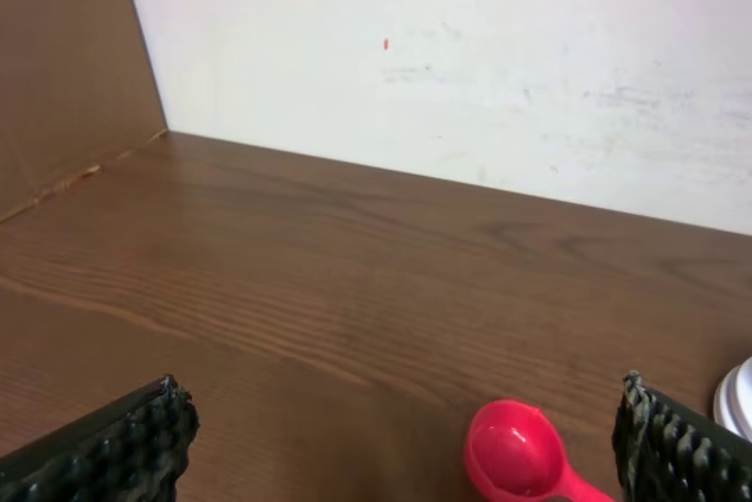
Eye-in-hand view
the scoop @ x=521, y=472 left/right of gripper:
right
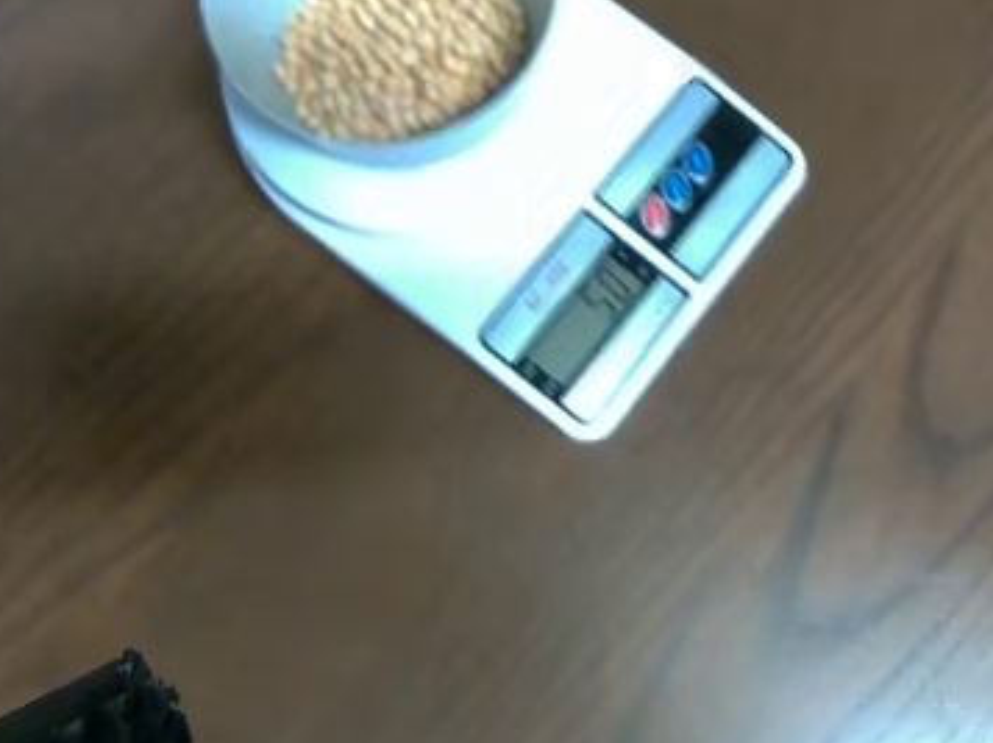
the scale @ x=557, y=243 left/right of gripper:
left
